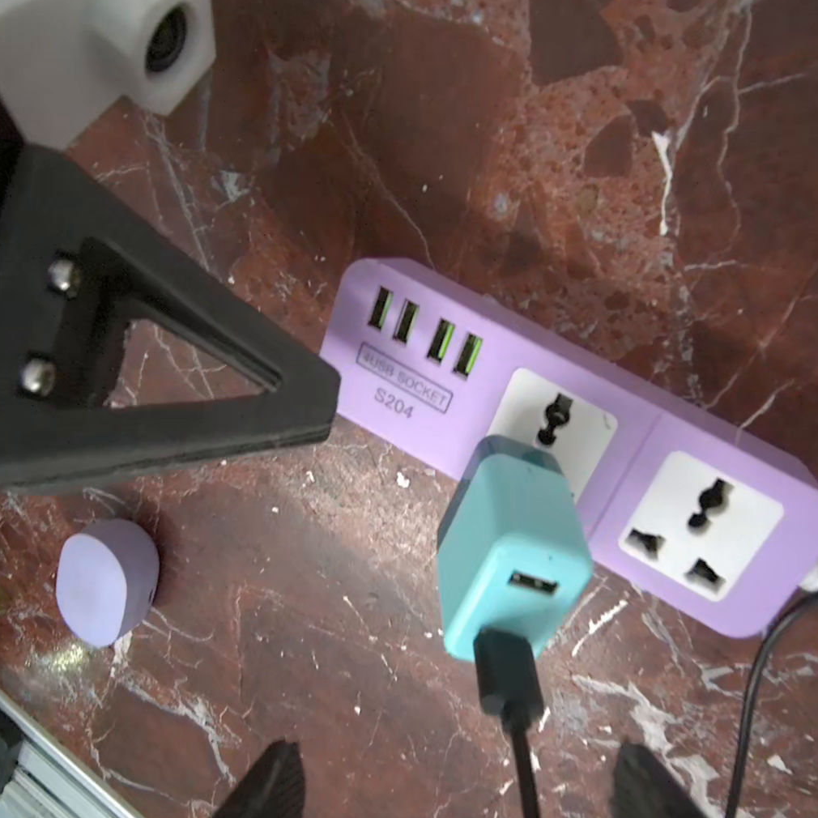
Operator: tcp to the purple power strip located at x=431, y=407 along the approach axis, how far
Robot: approx. 99 mm
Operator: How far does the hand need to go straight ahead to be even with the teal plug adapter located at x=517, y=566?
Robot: approx. 39 mm
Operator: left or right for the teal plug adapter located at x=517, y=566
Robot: right
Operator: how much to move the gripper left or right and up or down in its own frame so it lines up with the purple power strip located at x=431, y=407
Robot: left: 8 mm; up: 22 mm
